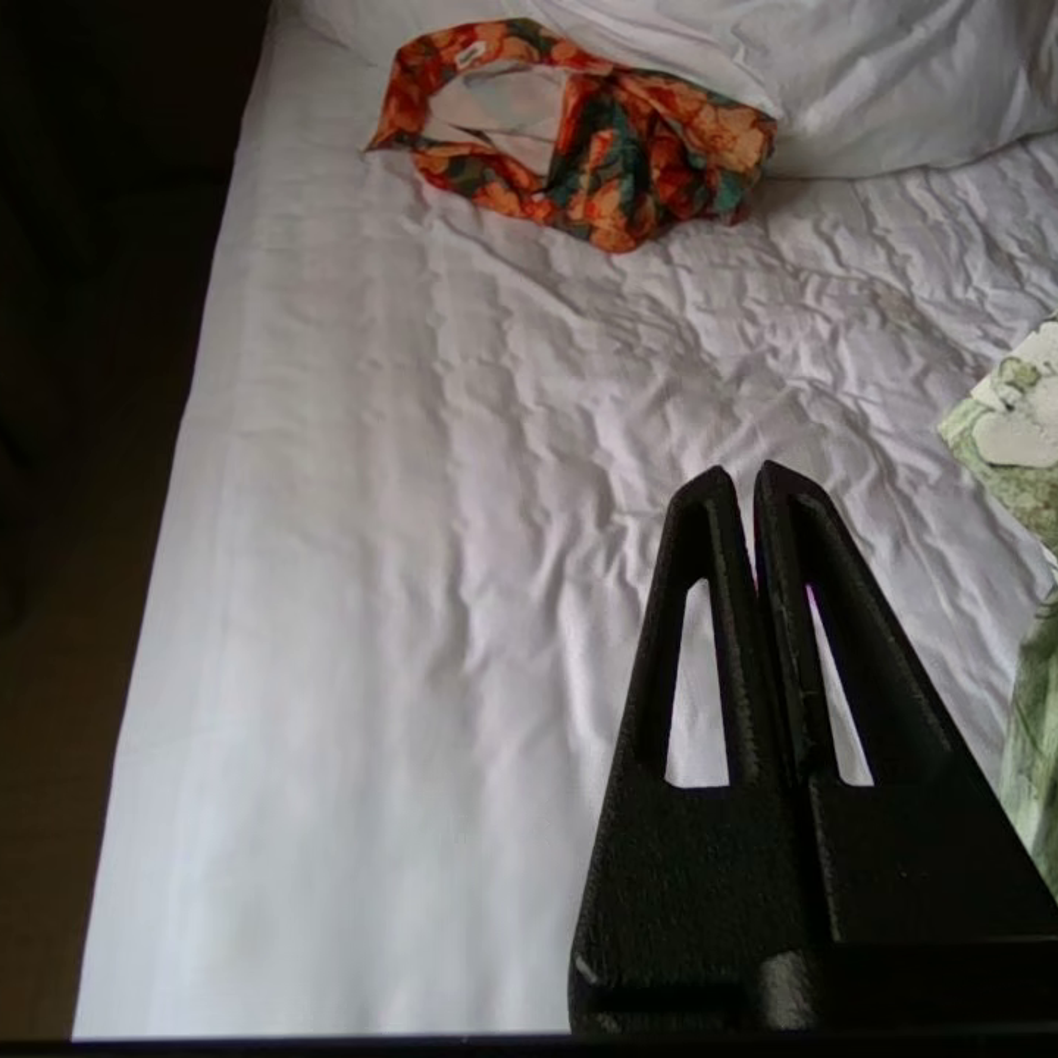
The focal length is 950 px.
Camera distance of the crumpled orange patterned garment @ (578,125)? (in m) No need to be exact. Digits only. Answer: 0.98
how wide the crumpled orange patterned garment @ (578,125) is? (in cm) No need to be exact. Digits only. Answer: 19
